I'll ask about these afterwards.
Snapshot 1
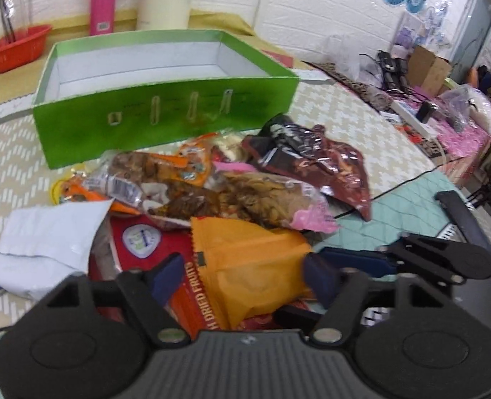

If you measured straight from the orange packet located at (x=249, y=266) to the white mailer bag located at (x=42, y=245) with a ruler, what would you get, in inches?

Approximately 4.8 inches.

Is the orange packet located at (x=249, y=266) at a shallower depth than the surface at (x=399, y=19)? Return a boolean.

true

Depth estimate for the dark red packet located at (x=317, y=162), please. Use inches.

Somewhere near 9.6 inches.

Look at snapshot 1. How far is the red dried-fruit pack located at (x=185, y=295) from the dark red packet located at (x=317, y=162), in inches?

Around 6.7 inches.

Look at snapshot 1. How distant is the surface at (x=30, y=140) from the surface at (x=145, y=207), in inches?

~7.9 inches

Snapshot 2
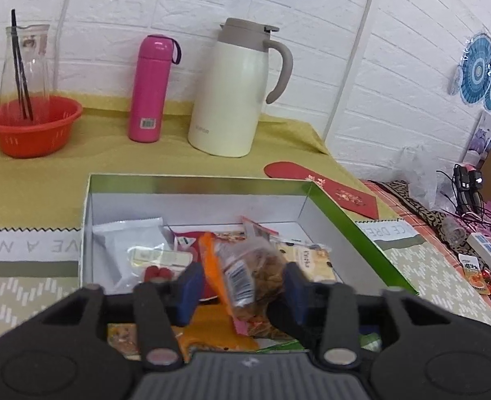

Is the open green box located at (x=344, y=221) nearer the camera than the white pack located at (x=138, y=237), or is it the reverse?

Looks like the white pack.

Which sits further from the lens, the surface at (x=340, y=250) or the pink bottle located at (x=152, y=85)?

That's the pink bottle located at (x=152, y=85).

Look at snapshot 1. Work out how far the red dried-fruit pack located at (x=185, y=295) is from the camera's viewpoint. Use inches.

I'd say 5.5 inches.

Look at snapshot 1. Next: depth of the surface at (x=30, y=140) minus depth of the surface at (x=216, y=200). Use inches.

Estimated 1.2 inches.

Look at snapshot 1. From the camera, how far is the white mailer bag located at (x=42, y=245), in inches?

4.6 inches or so.

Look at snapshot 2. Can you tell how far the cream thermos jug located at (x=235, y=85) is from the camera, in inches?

The camera is 20.1 inches from the cream thermos jug located at (x=235, y=85).

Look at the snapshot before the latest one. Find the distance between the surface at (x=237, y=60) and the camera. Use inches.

Roughly 14.7 inches.

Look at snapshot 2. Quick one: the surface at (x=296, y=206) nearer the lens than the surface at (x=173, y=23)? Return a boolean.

true

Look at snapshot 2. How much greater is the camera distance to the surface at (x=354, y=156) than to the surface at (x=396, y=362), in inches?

32.1 inches behind.

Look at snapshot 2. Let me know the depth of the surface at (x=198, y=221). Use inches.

It's 14.1 inches away.

